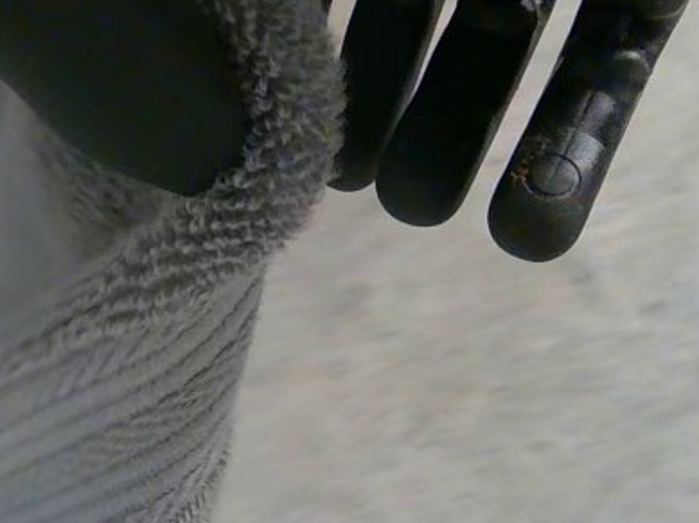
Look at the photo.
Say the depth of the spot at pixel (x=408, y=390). 23.7 inches
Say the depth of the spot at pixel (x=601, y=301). 23.7 inches
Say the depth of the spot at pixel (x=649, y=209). 24.0 inches
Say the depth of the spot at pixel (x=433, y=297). 24.1 inches
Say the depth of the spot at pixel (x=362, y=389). 23.7 inches
